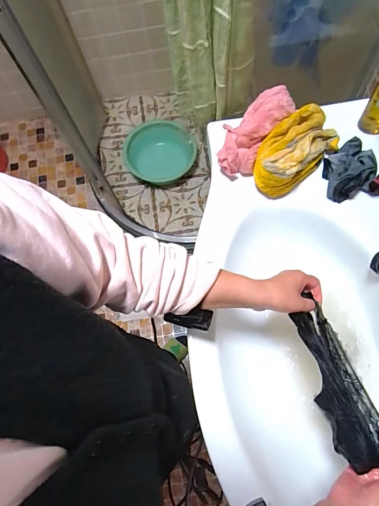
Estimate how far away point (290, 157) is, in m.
0.556
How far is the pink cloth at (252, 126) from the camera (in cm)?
61.2
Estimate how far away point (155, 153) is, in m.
1.574
